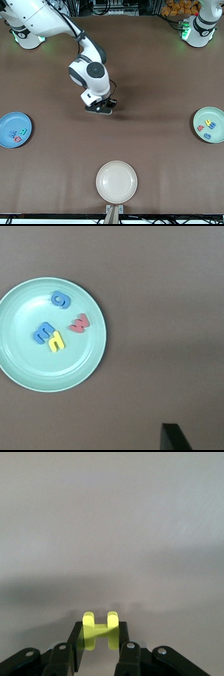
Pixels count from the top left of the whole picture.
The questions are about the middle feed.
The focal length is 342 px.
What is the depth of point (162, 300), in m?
0.606
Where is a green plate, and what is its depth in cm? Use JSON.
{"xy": [17, 353], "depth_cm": 60.4}
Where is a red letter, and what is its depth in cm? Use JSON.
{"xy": [80, 324], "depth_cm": 60.0}
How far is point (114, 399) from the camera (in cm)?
62.1
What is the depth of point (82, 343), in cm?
60.4
